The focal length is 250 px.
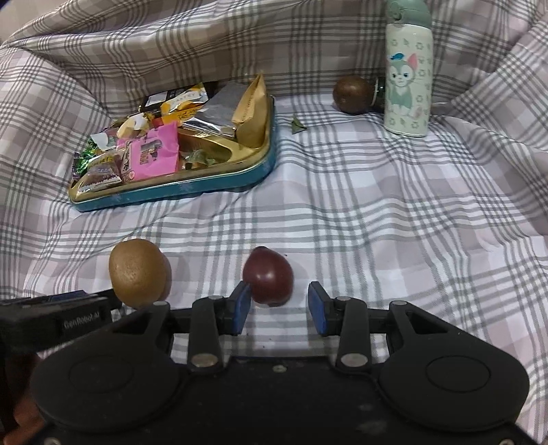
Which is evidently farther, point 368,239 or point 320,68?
point 320,68

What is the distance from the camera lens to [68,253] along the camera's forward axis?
238mm

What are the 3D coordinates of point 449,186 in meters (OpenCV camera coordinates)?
(0.187, -0.044, 0.240)

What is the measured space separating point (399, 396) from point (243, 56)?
0.423m

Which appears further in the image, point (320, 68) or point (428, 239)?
point (320, 68)

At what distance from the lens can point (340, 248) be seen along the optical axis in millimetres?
209

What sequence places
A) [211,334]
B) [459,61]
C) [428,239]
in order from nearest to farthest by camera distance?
1. [211,334]
2. [428,239]
3. [459,61]

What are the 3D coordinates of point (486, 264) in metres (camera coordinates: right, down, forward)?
(0.188, 0.035, 0.178)

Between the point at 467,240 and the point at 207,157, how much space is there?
0.277m

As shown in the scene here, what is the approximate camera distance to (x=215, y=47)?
31.1 cm

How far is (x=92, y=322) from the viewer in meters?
0.129

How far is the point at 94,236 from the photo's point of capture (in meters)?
0.252

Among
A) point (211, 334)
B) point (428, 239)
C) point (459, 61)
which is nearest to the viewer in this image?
point (211, 334)

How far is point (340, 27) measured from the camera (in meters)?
0.271

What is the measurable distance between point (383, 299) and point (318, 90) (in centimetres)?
33.1

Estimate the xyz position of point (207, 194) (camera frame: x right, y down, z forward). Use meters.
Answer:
(-0.077, -0.033, 0.259)

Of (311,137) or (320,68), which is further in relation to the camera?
(320,68)

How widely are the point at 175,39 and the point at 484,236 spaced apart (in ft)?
1.427

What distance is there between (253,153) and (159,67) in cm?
26.1

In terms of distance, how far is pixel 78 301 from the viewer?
5.06 inches

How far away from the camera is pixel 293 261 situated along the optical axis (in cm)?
20.7

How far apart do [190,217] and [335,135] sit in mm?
197

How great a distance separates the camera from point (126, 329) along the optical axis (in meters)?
0.067
